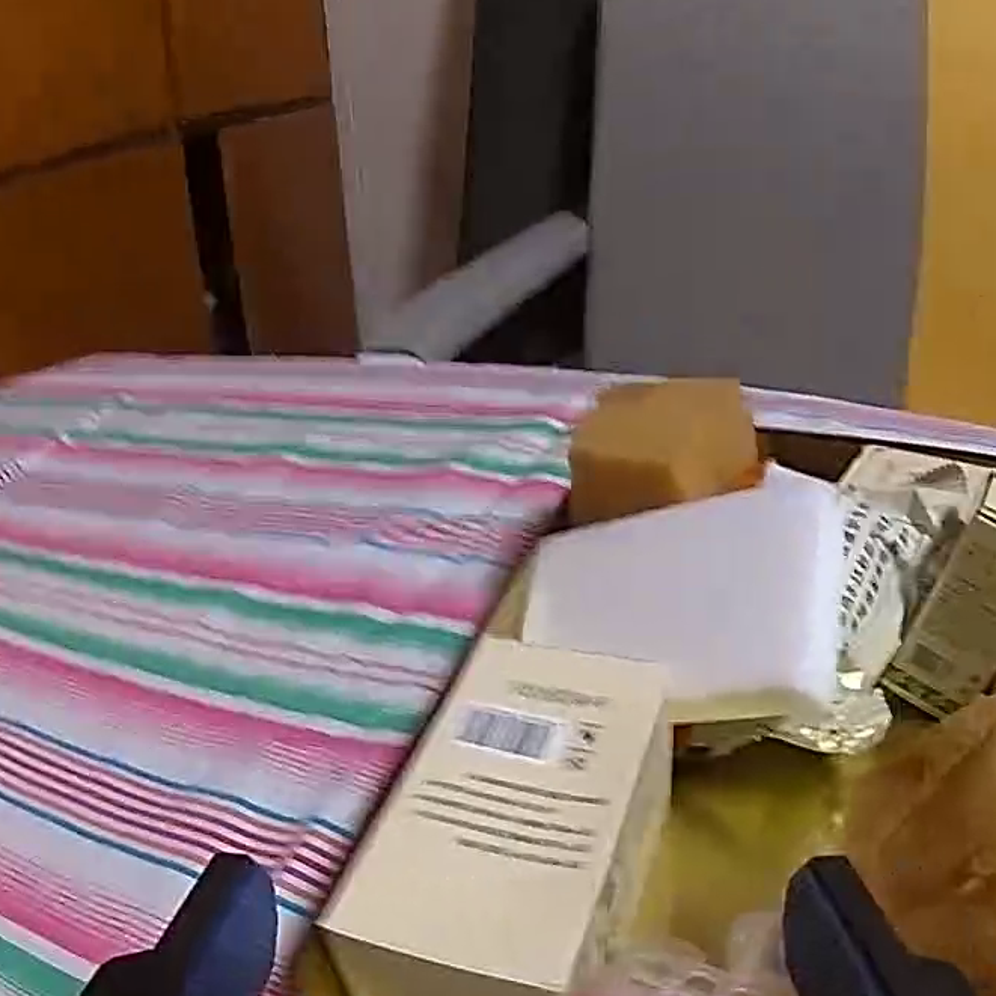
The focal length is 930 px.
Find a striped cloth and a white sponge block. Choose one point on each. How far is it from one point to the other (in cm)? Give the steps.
Striped cloth: at (133, 617), depth ≈ 36.5 cm
White sponge block: at (717, 589), depth ≈ 23.7 cm
Gap in the image plane ≈ 21.5 cm
Depth gap = 36.5 - 23.7 = 12.8 cm
Total distance = √(gap in the image plane² + depth gap²) = √(21.5² + 12.8²) = 25.0 cm
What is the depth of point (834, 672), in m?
0.224
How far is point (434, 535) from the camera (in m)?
0.399
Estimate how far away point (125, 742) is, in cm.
30.1
